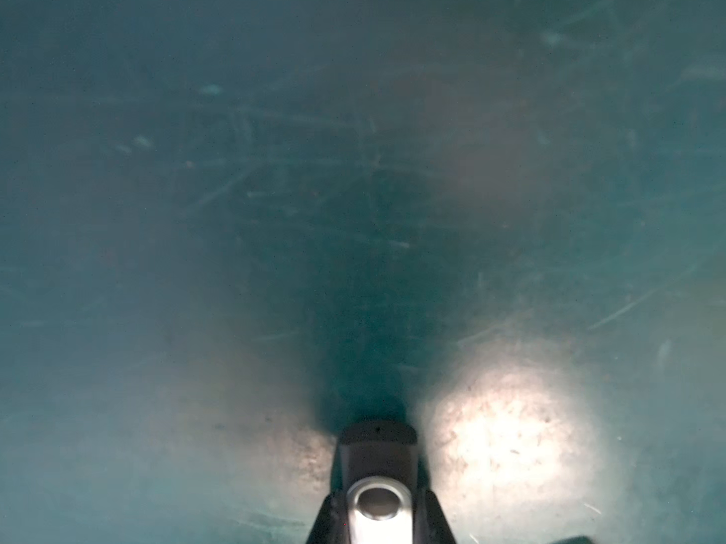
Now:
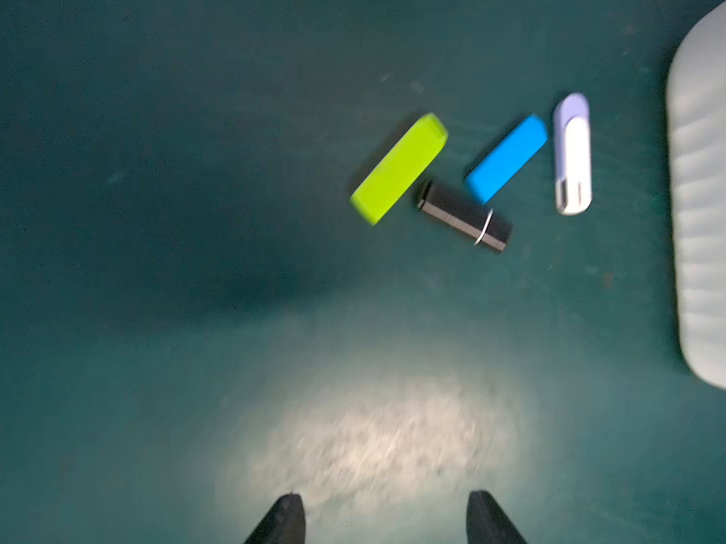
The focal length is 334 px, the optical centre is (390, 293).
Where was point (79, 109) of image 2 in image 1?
[91, 526]
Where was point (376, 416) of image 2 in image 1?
out of view
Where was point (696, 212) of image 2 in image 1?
out of view
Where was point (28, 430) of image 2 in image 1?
out of view
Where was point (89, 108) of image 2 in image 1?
[103, 525]
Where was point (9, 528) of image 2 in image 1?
out of view
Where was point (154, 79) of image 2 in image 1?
[177, 502]
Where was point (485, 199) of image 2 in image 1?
out of view
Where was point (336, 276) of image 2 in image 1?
out of view
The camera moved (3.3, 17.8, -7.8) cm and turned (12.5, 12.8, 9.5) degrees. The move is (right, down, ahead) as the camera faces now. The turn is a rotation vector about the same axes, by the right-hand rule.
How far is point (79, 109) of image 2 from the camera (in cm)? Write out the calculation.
Same point in image 1: (91, 526)
Lens distortion: small, but non-square pixels can throw off triangulation
Estimated depth: about 14.2 cm
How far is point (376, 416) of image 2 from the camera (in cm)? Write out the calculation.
Same point in image 1: out of view, so can't triangulate
Estimated depth: about 19.0 cm
